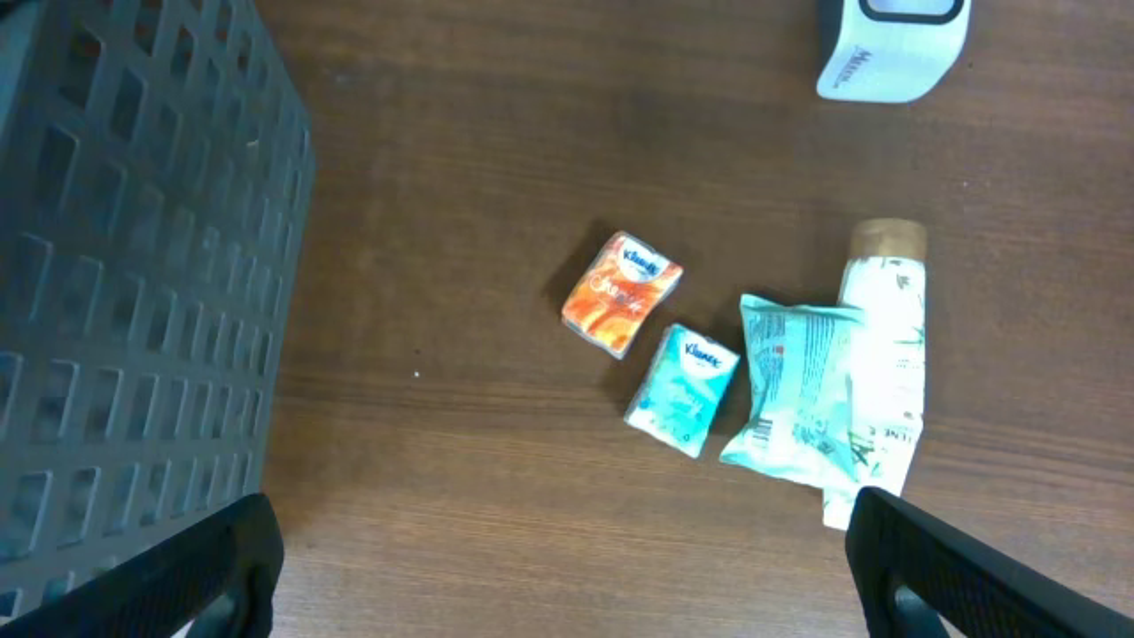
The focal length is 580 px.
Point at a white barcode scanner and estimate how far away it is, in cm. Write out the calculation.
Pixel: (892, 41)
Edge pixels: (823, 51), (959, 51)
Apparent size = 959 − 823 = 136 px
True size ≈ 9.2 cm
Depth = focal length × true size ÷ apparent size = 580 × 9.2 ÷ 136 = 39.2 cm
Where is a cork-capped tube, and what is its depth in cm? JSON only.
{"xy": [883, 238], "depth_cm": 38.9}
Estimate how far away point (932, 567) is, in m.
0.074
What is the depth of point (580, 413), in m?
0.403
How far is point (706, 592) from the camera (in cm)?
38.3
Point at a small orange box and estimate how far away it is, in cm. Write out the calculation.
Pixel: (628, 282)
Edge pixels: (587, 339), (651, 248)
Apparent size = √((651 − 587)² + (339 − 248)²) = 111 px
True size ≈ 7.8 cm
Depth = focal length × true size ÷ apparent size = 580 × 7.8 ÷ 111 = 40.8 cm
